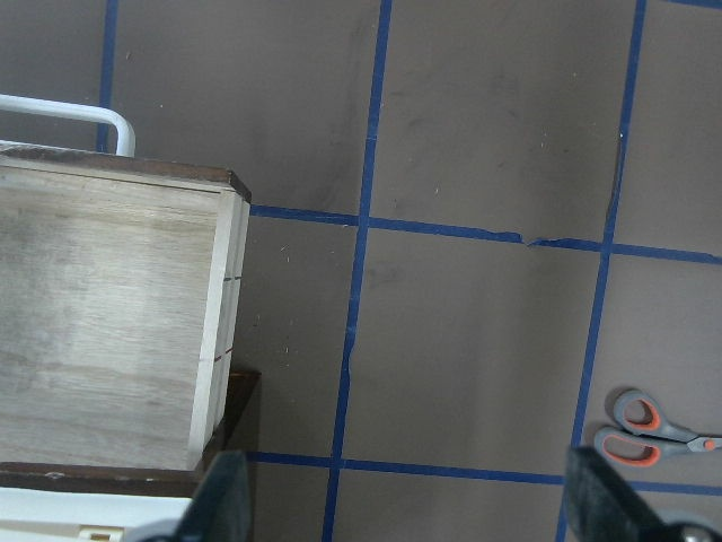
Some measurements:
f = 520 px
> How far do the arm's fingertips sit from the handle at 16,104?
roughly 33.4 centimeters
